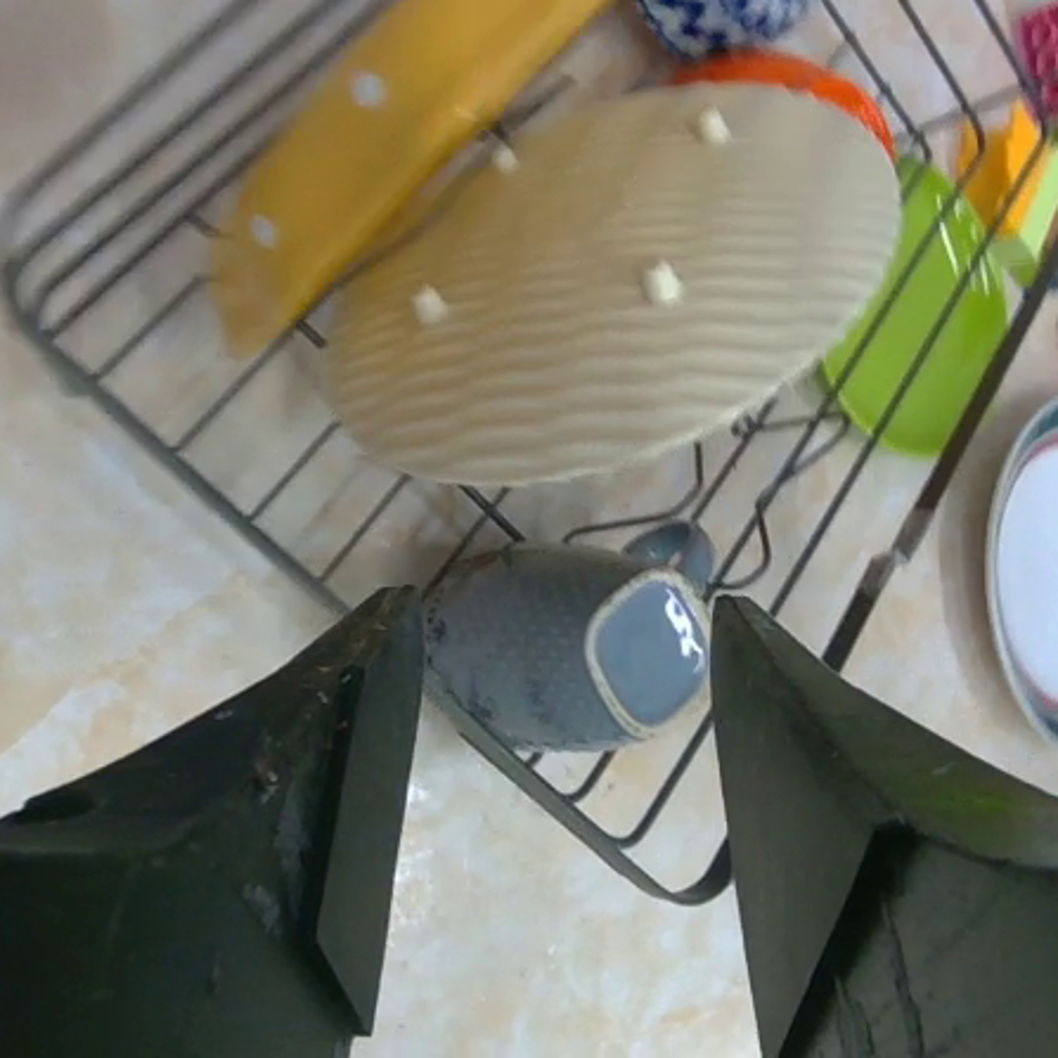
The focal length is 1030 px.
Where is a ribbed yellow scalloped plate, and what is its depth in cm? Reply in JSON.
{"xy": [566, 377], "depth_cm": 25.8}
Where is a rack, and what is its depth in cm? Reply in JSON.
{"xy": [105, 230], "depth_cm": 31.7}
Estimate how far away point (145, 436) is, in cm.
30.0
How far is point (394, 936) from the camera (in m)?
0.35
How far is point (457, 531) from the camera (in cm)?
37.6
